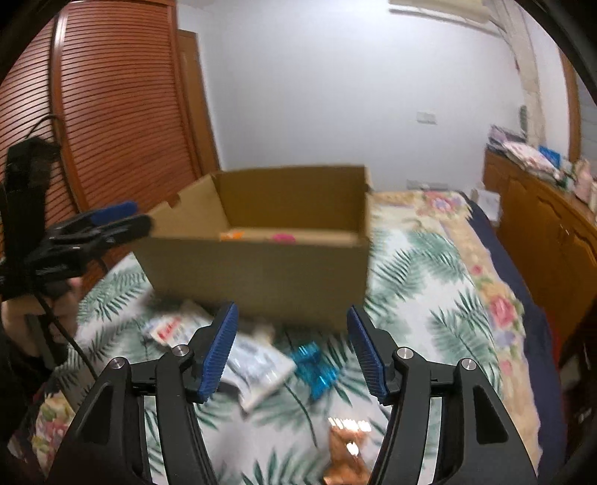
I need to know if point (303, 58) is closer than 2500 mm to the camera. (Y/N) Y
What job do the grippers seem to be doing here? Probably packing items into a box
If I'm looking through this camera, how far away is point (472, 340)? 189 mm
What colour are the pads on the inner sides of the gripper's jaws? The pads are blue.
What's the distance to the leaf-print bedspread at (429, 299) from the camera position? 257 mm
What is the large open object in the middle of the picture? It is an open cardboard box.
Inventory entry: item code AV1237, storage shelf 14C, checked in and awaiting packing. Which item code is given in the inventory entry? The item code is AV1237.
